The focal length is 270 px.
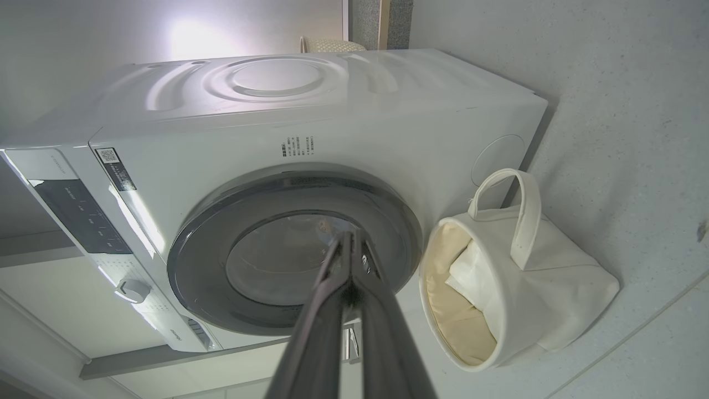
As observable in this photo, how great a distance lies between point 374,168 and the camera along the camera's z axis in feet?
1.475

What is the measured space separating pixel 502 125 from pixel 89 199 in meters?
0.646

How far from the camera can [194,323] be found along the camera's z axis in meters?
0.599

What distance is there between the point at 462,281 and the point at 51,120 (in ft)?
2.591

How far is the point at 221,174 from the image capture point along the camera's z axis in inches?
15.59

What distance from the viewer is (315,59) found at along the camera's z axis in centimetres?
64.4

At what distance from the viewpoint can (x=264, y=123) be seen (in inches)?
14.35

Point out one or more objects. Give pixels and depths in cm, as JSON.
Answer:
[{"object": "wall", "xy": [83, 67], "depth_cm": 95.7}]

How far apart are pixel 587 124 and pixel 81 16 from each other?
4.874ft

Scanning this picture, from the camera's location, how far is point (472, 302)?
61.9cm

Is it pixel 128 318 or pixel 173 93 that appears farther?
pixel 128 318

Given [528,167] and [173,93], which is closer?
[173,93]

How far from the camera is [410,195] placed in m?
0.503

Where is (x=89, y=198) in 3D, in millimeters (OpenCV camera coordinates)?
(-374, 0, 371)

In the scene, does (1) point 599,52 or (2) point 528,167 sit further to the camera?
(2) point 528,167

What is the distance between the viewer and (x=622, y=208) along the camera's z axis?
386 mm

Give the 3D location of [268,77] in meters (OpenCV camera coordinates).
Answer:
(-0.163, -0.232, 0.520)

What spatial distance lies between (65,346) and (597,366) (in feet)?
8.611
